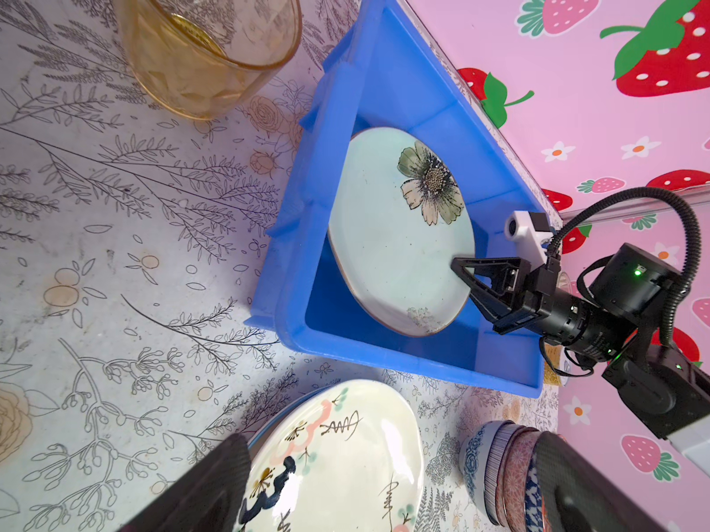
> How far forward until the jaws are level with the white painted plate at pixel (400, 229)? Answer in centimeters.
23.4 centimetres.
> lateral delta fingertips to the white painted plate at pixel (400, 229)
Answer in centimeters.
Right: 0.8 centimetres.
